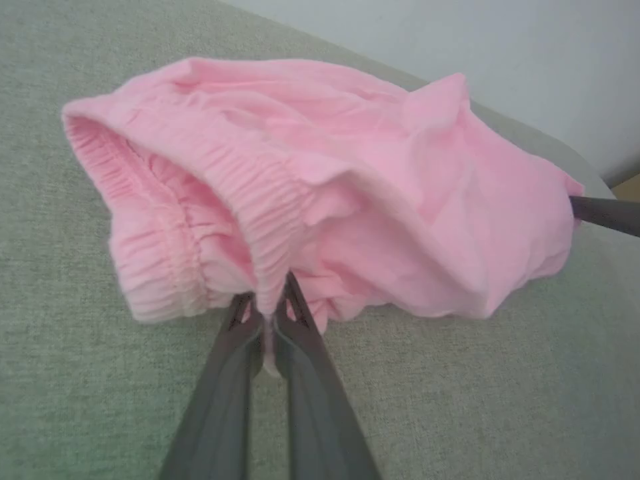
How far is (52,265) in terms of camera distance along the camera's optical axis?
0.354ft

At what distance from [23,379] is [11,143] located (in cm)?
9.7

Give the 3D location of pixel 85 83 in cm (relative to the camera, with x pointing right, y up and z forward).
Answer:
(-11.8, 8.0, 15.4)

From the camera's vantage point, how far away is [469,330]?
204mm

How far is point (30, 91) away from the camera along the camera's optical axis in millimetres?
137

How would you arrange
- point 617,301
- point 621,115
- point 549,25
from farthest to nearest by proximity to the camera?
point 621,115, point 549,25, point 617,301

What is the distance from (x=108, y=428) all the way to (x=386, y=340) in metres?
0.126

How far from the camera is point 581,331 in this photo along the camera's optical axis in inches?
10.98

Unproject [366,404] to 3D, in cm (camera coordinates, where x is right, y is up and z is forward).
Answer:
(2.1, -7.5, 14.8)

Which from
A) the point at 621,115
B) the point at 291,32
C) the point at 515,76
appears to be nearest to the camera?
the point at 291,32

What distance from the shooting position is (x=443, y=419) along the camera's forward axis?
167mm

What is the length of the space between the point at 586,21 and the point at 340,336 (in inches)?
26.69

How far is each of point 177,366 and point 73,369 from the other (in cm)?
3.4

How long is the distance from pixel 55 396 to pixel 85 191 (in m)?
0.080

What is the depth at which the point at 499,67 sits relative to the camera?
0.590m

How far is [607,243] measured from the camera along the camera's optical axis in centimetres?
42.9

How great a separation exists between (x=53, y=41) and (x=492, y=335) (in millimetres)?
305

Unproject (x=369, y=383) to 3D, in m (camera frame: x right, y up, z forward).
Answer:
(0.023, -0.067, 0.153)

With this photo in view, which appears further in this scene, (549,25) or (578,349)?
(549,25)

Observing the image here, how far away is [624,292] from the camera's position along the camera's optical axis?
1.234 ft

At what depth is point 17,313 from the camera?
9.7 centimetres

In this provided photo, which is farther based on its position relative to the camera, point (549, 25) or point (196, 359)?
point (549, 25)

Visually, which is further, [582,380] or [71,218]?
[582,380]
